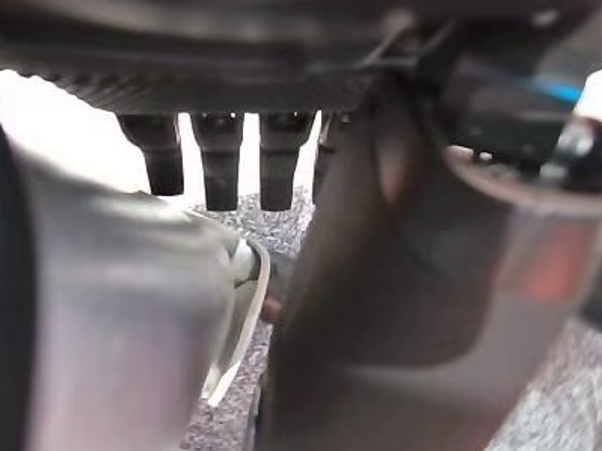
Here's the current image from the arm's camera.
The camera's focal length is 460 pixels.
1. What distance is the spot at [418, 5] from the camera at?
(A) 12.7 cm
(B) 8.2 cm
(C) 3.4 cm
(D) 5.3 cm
(D) 5.3 cm
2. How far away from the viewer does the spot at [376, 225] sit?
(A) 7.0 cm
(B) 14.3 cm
(A) 7.0 cm
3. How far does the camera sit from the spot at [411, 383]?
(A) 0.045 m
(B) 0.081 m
(B) 0.081 m
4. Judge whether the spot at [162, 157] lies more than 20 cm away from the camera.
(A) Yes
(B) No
(B) No
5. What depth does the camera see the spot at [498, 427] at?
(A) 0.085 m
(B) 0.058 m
(A) 0.085 m
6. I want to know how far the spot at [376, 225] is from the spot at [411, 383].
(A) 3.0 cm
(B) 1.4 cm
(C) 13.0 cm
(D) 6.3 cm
(A) 3.0 cm
